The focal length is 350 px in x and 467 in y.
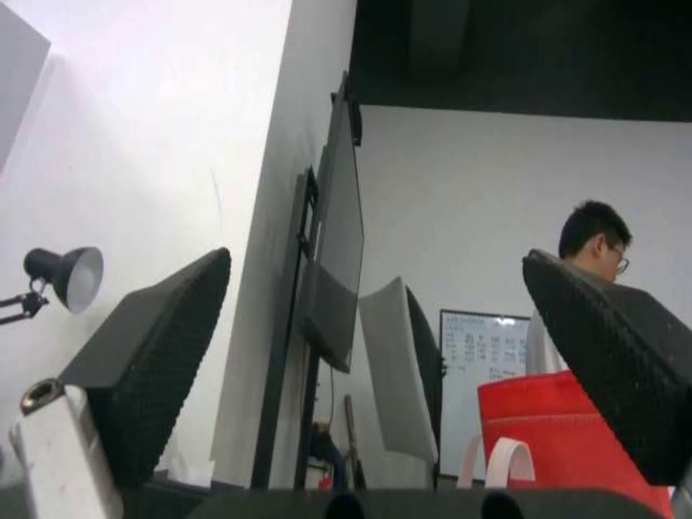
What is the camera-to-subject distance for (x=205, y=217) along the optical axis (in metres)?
1.005

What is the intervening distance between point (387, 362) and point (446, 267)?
50.08 inches

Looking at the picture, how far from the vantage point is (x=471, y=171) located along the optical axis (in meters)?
3.131

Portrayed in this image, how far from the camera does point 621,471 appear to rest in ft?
0.748

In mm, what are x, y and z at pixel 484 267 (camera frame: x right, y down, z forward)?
(1156, 52, 2929)

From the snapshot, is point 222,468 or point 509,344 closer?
point 222,468

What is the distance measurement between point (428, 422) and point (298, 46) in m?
1.346

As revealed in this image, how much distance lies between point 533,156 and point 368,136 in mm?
1476

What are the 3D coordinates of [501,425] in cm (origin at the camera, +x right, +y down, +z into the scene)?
(13.3, 10.7, 29.8)

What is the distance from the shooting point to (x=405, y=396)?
1.791 m

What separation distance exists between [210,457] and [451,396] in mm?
2255

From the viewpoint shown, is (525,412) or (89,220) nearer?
(525,412)

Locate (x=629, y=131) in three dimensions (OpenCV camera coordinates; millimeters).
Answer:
(2496, -843, 3046)

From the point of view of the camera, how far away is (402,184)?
3170mm

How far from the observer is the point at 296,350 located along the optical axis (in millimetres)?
1307

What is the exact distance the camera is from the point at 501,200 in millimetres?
3043

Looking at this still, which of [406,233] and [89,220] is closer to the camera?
[89,220]

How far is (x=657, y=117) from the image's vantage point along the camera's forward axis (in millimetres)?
3014

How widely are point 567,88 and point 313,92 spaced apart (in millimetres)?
2646

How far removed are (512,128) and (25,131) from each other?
3329 millimetres

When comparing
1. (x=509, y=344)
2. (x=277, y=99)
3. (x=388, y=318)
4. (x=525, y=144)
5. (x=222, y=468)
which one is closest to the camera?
(x=222, y=468)

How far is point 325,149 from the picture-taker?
1.009 metres

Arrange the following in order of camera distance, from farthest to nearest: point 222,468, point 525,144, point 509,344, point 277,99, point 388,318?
point 525,144, point 509,344, point 388,318, point 277,99, point 222,468
